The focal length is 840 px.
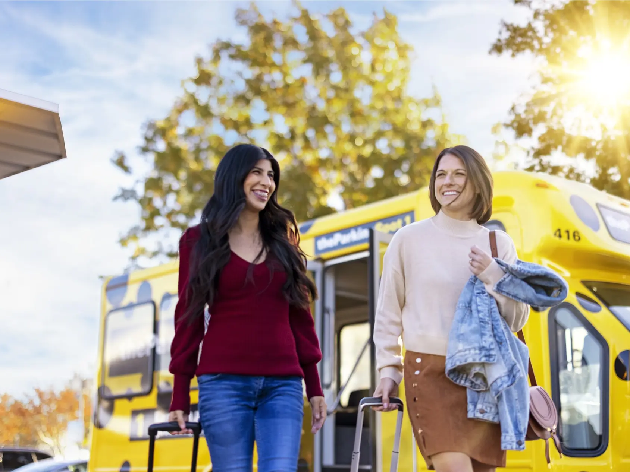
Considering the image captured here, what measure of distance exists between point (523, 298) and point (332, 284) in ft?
15.0

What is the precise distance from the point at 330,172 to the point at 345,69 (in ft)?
7.93

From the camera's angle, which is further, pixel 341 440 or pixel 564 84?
pixel 564 84

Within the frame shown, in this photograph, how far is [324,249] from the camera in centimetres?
728

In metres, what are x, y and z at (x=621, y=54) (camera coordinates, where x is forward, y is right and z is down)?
(12.37, 4.48, -2.66)

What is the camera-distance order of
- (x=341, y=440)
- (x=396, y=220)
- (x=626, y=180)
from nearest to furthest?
1. (x=396, y=220)
2. (x=341, y=440)
3. (x=626, y=180)

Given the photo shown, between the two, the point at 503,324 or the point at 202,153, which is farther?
the point at 202,153

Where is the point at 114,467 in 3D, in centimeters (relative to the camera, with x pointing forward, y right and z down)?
(889, -211, 244)

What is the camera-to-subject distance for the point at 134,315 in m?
8.88

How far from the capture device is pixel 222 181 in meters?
3.25

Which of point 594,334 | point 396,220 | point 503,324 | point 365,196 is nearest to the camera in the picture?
point 503,324

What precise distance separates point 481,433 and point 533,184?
329cm

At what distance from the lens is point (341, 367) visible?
385 inches

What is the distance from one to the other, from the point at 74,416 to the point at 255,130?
653 inches

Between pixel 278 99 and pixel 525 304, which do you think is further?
pixel 278 99

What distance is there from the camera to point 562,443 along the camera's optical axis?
5.40 meters

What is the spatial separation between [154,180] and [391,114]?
5322mm

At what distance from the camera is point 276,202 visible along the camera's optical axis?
3380 mm

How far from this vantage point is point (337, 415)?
348 inches

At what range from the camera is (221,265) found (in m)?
3.05

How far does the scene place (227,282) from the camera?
306 centimetres

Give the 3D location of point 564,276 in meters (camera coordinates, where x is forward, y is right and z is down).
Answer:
(5.72, 1.69, 0.27)

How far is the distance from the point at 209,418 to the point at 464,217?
1.19m
